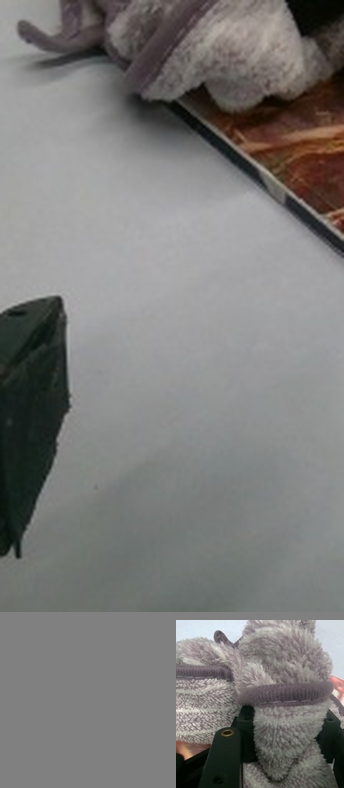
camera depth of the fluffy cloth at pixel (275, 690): 6.7 cm
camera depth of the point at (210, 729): 9.2 cm
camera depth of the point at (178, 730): 8.9 cm
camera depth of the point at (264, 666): 7.6 cm
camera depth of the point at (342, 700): 12.6 cm
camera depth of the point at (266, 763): 7.4 cm
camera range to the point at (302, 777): 6.9 cm
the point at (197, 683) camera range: 8.5 cm
